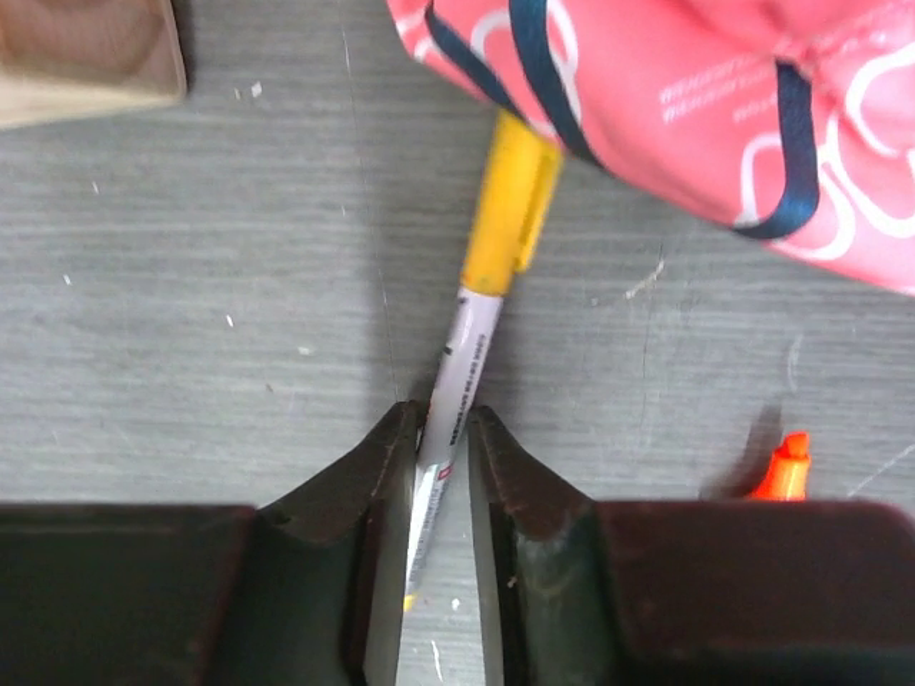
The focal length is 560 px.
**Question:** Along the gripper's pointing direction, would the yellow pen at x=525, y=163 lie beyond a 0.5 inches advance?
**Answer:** Yes.

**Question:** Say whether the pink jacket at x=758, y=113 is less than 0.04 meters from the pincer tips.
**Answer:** No.

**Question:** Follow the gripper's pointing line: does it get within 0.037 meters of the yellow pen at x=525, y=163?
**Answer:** No.

